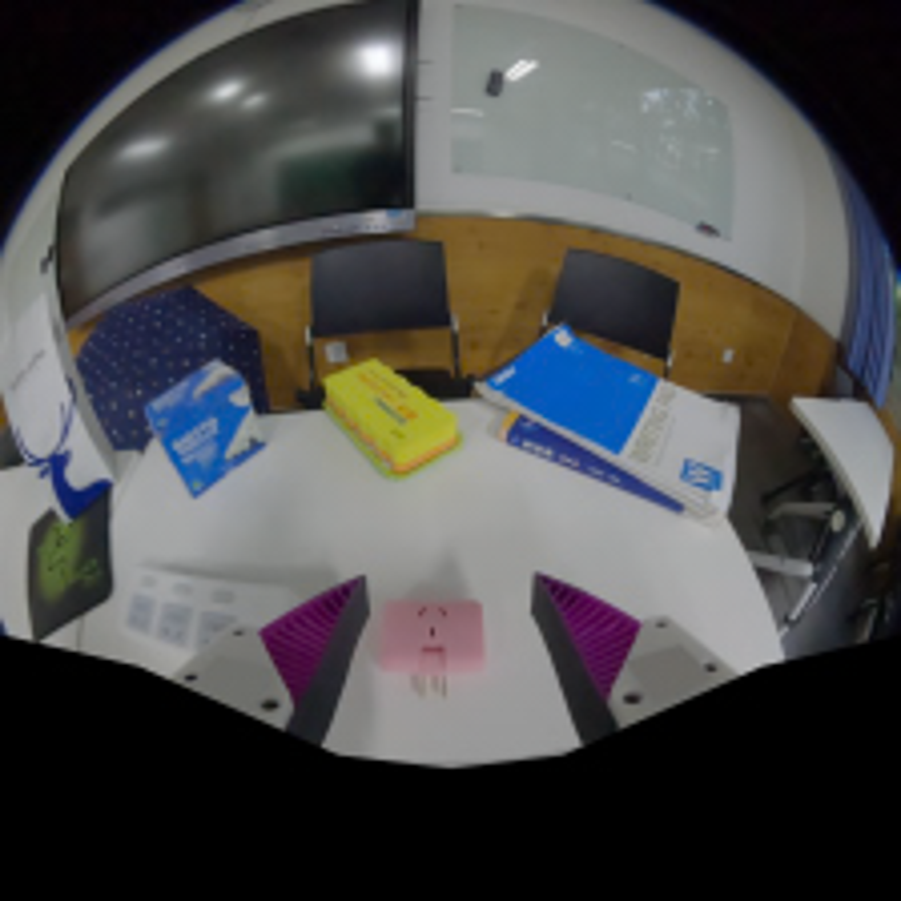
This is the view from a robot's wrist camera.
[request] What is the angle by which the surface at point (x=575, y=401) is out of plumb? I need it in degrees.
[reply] 87°.
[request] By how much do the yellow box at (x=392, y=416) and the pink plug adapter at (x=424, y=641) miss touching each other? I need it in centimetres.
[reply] 12.6 centimeters.
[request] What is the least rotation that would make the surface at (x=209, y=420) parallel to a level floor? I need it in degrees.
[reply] 89°.
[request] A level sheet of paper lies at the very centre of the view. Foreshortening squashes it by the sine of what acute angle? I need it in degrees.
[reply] 42°.
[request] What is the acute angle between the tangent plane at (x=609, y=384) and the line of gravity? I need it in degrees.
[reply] 86°.
